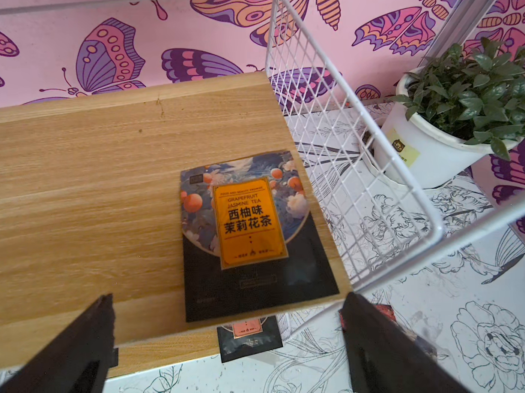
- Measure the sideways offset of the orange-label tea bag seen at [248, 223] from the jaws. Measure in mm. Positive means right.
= +11
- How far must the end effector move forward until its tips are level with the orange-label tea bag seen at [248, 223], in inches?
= 2.3
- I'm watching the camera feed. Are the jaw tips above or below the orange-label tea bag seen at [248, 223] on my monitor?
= below
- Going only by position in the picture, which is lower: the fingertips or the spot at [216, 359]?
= the spot at [216, 359]
